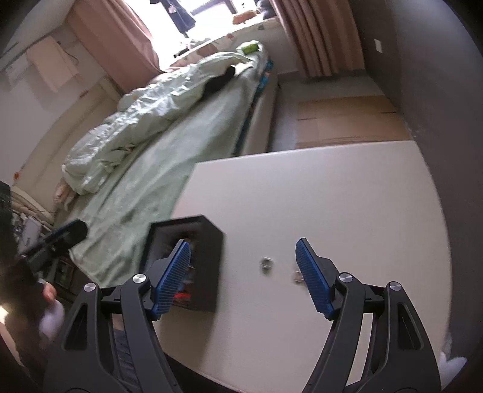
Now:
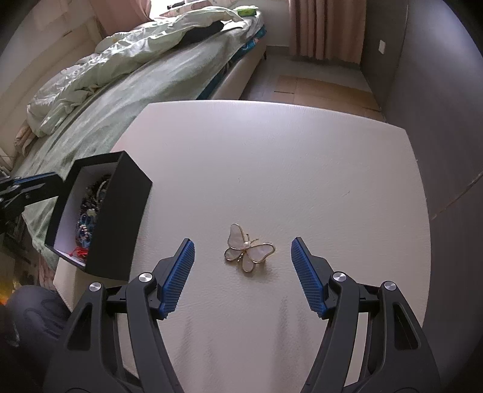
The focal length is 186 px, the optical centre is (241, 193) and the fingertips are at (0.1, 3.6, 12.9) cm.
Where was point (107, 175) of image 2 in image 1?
[183, 233]
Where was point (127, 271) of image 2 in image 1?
[215, 305]
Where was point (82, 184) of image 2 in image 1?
[159, 241]
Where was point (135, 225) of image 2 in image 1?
[216, 268]
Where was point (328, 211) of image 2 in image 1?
[359, 232]
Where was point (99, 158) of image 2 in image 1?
[177, 221]
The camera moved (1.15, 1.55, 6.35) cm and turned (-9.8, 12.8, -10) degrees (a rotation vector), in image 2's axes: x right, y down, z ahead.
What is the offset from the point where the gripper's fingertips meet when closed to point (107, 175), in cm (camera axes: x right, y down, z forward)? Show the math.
In image 1: (183, 233)
Lens distortion: too large to triangulate
Depth by eye ≈ 17.9 cm
Right of the camera ≈ -16.1 cm
Down from the camera ≈ -2.2 cm
Offset = (right, down, depth) - fingertips = (-16.1, -2.2, 17.9) - (0.1, 3.6, 12.9) = (-16.2, -5.8, 5.0) cm
Between the fingers? no
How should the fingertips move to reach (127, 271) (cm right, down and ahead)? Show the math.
In image 1: (215, 305)
Lens distortion: too large to triangulate
Depth by eye ≈ 14.8 cm
Right of the camera ≈ -11.4 cm
Down from the camera ≈ 7.8 cm
Offset = (right, down, depth) - fingertips = (-11.4, 7.8, 14.8) - (0.1, 3.6, 12.9) = (-11.5, 4.2, 1.9) cm
Between the fingers? no
